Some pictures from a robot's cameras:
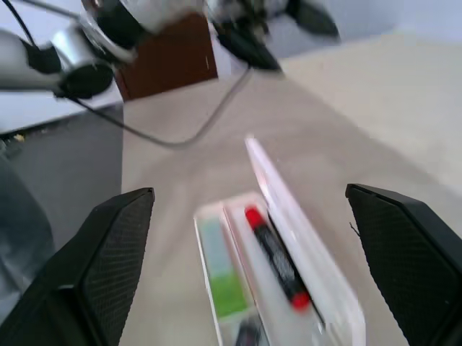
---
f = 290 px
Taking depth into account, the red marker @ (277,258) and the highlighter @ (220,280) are 6cm apart.
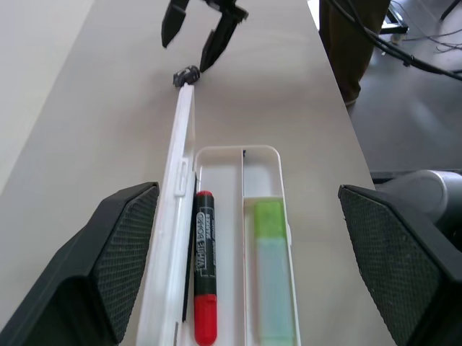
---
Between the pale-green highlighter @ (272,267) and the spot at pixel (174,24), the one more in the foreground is the pale-green highlighter @ (272,267).
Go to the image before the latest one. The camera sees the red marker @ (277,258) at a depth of 28cm.
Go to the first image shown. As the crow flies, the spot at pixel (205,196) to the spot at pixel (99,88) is 19cm.
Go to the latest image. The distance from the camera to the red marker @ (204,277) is 22cm.
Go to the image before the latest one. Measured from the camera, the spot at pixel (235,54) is 29cm away.
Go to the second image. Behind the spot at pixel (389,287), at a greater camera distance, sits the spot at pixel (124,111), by 27cm.
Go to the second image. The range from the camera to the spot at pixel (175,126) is 19cm.
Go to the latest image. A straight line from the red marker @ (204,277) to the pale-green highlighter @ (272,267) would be 6cm long.
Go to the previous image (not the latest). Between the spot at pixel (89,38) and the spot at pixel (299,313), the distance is 36cm.
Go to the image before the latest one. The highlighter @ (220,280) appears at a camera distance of 28cm.
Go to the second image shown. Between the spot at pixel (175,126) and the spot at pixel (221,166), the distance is 11cm.
